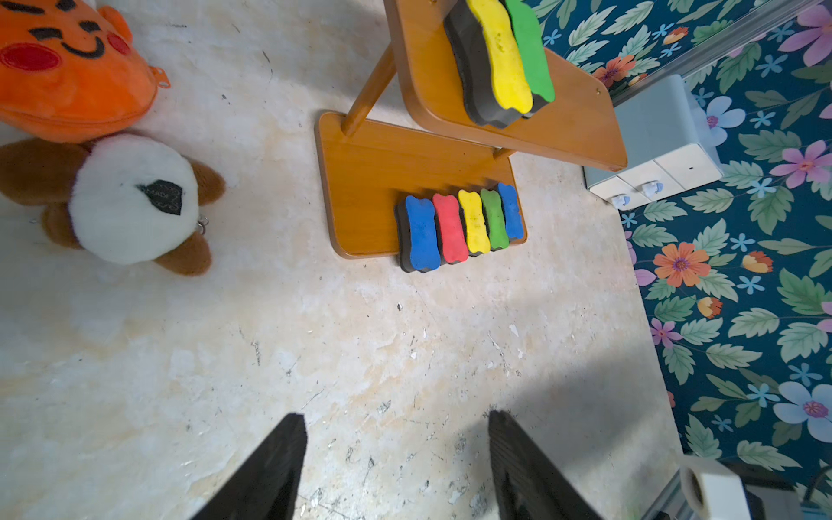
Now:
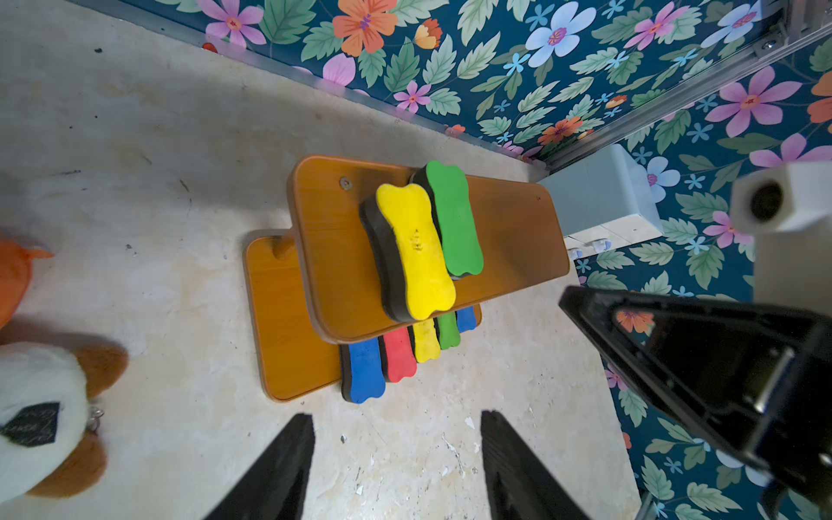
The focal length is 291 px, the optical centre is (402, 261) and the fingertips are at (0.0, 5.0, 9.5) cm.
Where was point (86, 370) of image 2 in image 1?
[197, 177]
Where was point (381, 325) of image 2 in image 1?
[464, 121]
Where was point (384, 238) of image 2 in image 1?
[469, 37]
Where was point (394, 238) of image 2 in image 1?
[480, 30]
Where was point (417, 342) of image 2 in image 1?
[469, 232]
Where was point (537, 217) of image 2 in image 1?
[596, 106]
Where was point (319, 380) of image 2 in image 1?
[379, 247]
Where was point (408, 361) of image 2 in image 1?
[461, 247]
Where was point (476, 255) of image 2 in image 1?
[548, 85]
